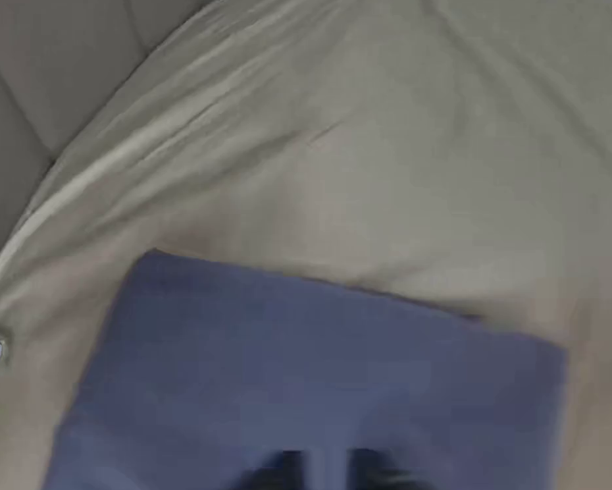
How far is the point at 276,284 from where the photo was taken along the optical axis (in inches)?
7.63

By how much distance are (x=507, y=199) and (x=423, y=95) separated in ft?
0.392

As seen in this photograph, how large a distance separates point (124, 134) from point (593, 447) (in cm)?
40.2

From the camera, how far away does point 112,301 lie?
200 millimetres

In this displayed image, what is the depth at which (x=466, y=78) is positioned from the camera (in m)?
0.308

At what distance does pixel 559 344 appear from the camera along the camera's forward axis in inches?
6.92

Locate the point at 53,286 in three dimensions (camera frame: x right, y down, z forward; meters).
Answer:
(-0.168, 0.022, 0.213)

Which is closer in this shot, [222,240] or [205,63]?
[222,240]

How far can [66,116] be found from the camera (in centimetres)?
28.0

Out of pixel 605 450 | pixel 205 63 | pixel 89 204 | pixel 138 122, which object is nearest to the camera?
pixel 605 450

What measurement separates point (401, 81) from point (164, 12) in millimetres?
280

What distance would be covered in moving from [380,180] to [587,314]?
160mm

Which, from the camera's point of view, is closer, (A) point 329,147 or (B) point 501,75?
(A) point 329,147

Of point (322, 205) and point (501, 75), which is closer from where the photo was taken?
point (322, 205)

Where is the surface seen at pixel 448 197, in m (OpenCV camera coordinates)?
(0.092, -0.033, 0.233)

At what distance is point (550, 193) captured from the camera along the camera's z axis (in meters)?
0.234

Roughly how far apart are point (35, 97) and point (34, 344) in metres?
0.193

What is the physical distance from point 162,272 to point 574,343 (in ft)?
0.794

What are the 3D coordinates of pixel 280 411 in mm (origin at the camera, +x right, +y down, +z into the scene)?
(-12, 73, 153)

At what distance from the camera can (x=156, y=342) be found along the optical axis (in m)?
0.176

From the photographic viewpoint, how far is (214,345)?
173 mm

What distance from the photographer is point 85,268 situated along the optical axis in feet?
0.716

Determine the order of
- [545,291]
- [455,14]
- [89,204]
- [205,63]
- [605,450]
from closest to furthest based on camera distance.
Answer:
[605,450] → [545,291] → [89,204] → [205,63] → [455,14]
